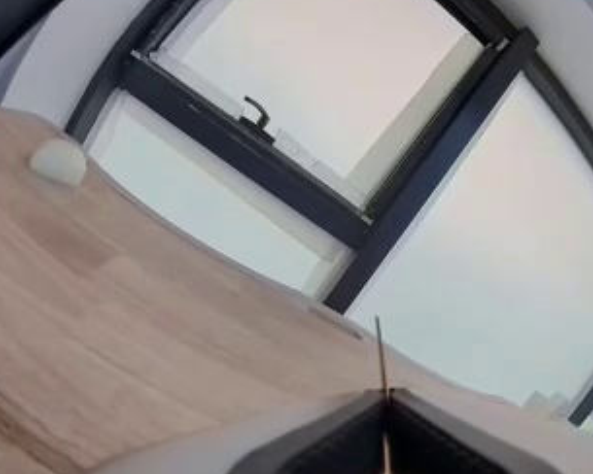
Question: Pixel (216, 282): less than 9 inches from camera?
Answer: No

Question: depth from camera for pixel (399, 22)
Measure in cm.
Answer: 72.6 centimeters

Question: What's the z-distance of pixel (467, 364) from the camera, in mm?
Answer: 942 millimeters

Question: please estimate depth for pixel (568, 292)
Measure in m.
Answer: 0.887 meters

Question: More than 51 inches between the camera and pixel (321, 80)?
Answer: No

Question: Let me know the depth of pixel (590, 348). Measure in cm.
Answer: 94.8 centimeters

